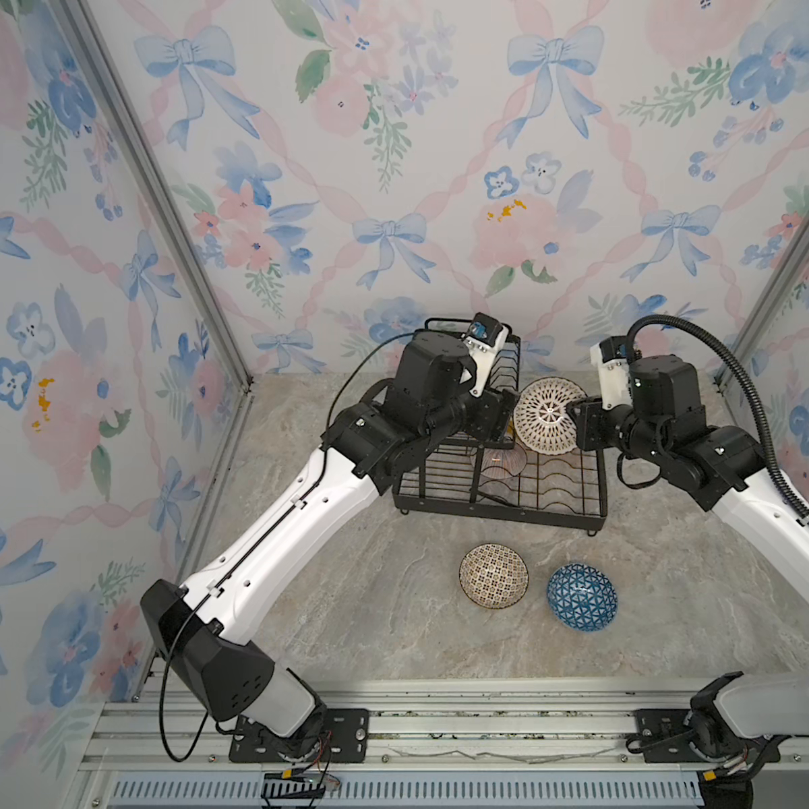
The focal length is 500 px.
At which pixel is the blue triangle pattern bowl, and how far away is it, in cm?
(581, 595), 88.3 cm
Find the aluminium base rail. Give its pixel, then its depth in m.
(379, 747), 0.747 m
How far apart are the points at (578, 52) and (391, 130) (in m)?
0.315
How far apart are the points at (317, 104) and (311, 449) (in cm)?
64.0
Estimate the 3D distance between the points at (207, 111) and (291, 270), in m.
0.297
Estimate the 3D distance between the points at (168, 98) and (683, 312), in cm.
105.2
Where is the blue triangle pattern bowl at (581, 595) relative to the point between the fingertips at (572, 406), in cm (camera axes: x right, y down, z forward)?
4.6, 32.5, 12.6
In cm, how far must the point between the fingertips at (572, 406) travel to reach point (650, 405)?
20.3
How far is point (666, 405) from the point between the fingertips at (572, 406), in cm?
22.0
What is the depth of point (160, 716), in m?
0.392
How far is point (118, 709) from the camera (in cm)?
79.5
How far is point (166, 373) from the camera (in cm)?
95.1
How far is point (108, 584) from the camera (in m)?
0.778
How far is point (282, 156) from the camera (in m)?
0.873
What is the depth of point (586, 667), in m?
0.822
